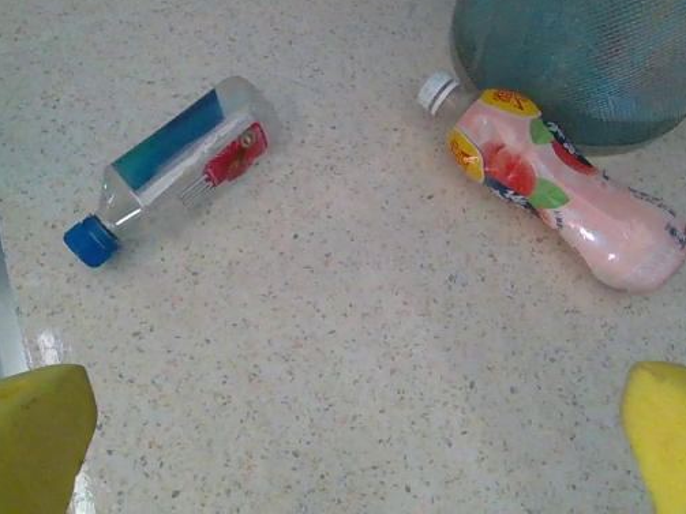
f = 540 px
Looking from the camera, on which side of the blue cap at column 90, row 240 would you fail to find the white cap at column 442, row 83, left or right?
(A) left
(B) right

A

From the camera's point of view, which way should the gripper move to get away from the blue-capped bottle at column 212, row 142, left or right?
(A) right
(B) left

A

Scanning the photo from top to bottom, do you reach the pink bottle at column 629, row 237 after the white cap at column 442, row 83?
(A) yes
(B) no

A

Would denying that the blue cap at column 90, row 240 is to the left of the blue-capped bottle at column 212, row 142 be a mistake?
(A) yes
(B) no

A

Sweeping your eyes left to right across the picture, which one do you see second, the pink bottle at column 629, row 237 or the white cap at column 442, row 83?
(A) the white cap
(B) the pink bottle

B

